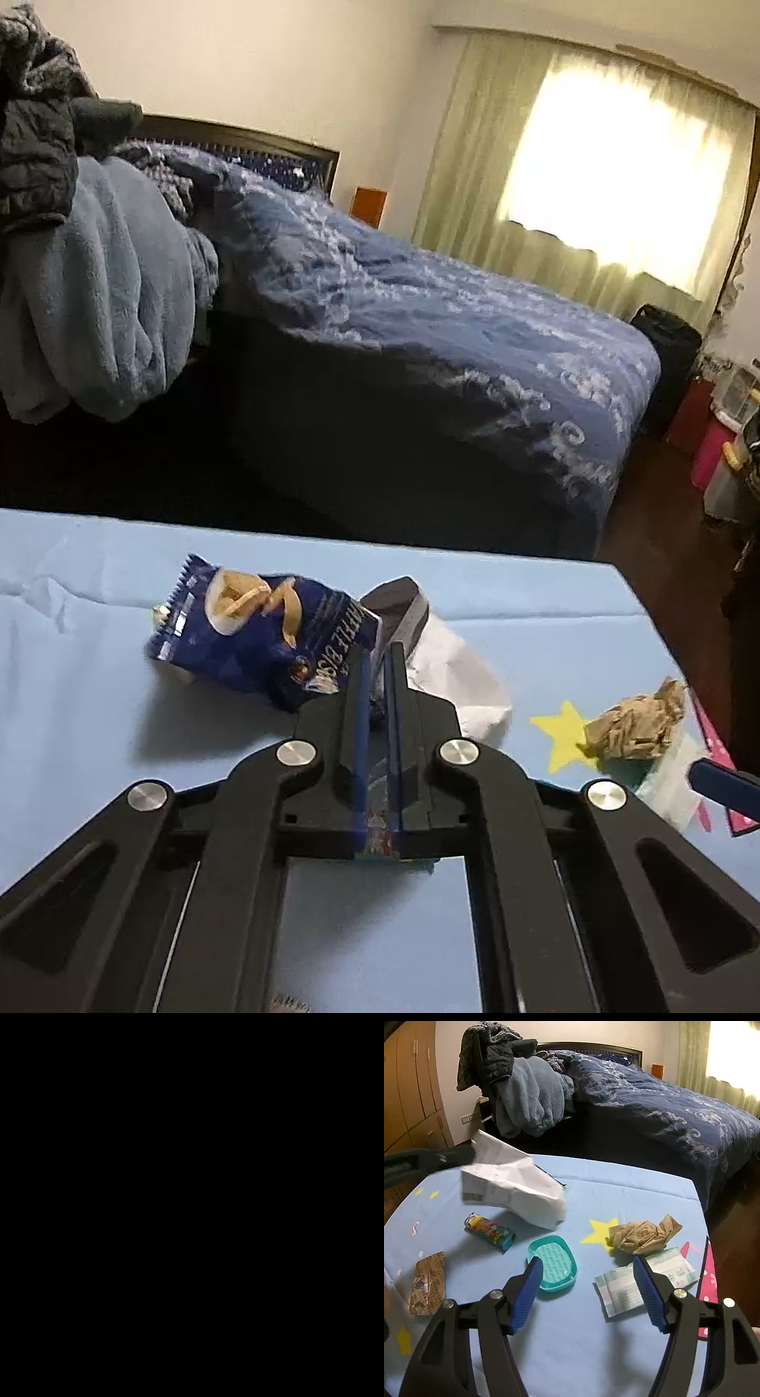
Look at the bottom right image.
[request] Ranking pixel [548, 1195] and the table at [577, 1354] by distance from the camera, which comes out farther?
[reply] Pixel [548, 1195], I'd say.
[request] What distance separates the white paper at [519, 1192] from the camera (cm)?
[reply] The depth is 16.3cm.
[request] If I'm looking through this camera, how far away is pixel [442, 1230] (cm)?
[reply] Pixel [442, 1230] sits about 20.4cm away.
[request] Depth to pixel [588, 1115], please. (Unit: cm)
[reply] Roughly 68.3cm.
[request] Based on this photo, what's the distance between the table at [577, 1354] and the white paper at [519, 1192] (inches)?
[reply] approx 5.9in
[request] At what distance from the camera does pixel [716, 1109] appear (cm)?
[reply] Close to 40.1cm.
